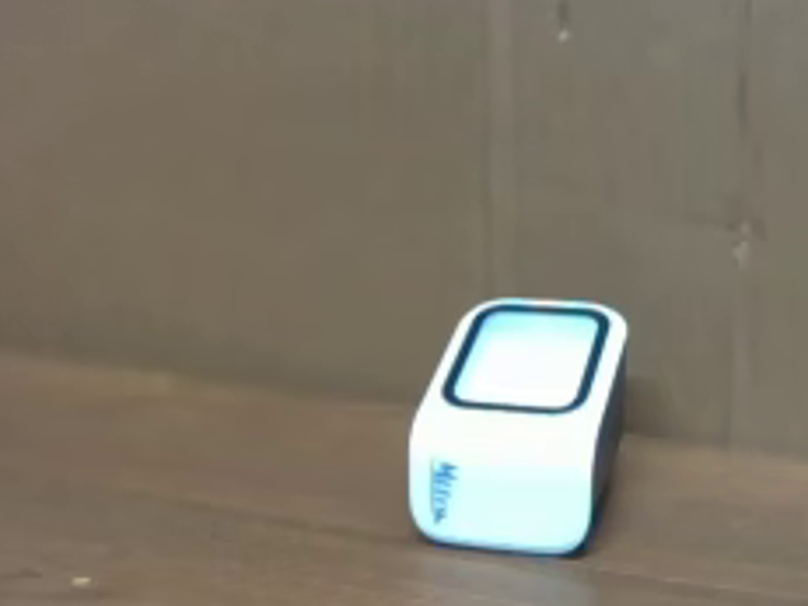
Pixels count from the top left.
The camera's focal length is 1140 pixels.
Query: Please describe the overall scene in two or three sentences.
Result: A small white device with rounded edges rests on a brown wooden surface. Its sloping top holds a pale panel framed by a dark border, and dark lettering runs along its front. A plain greyish-brown wall with a few marks stands behind it.
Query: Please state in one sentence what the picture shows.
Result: The picture shows a white, box-shaped device with a dark-bordered panel on top, standing on a wooden surface in front of a greyish-brown wall.
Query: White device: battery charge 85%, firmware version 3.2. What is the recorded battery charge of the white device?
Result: The recorded battery charge of the white device is 85%.
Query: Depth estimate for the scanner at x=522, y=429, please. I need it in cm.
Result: 52.4
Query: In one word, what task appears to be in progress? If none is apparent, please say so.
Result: None
